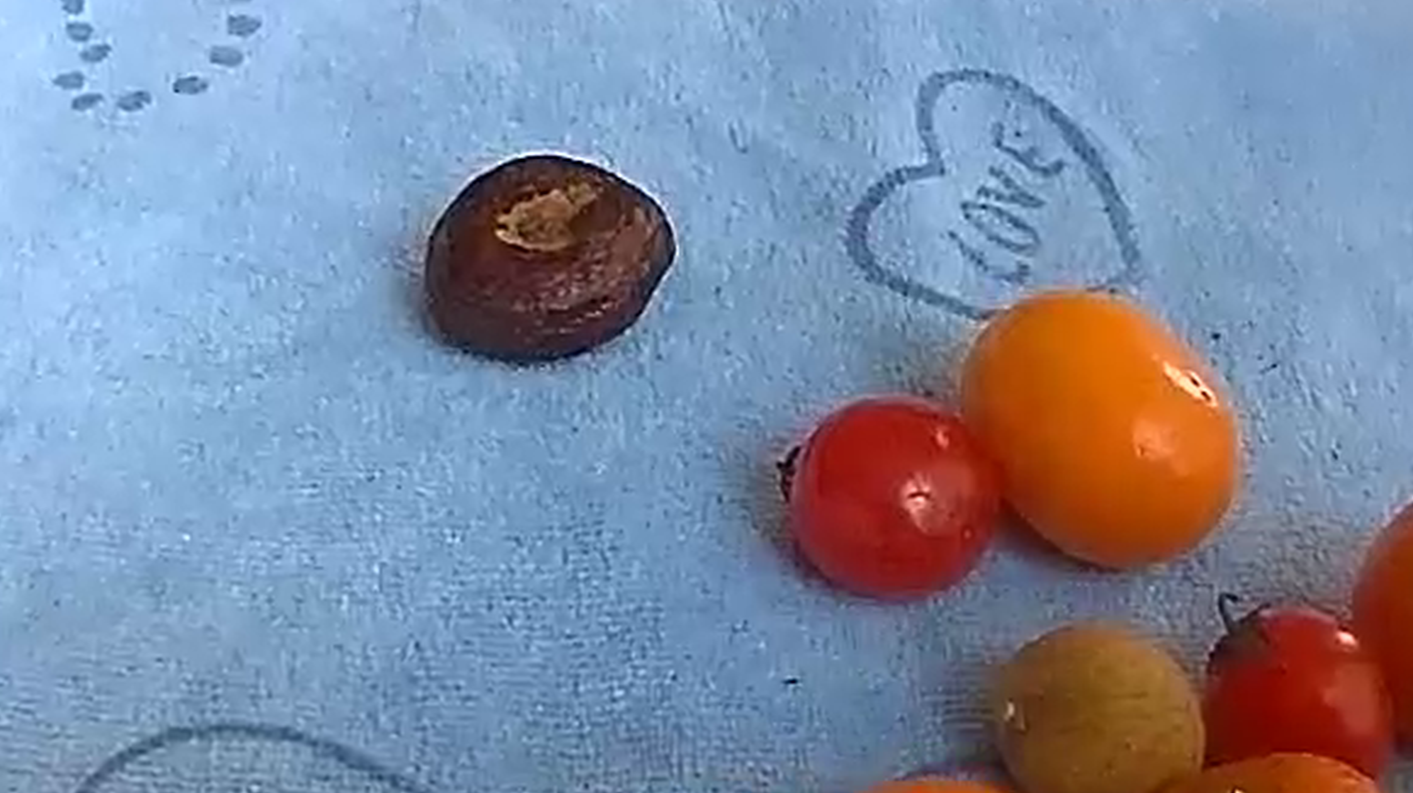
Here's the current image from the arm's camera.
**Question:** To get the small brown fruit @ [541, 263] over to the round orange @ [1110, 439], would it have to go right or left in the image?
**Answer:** right

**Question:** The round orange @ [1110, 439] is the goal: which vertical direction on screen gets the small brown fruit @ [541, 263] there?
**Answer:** down

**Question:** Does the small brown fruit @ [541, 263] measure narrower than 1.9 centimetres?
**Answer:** no

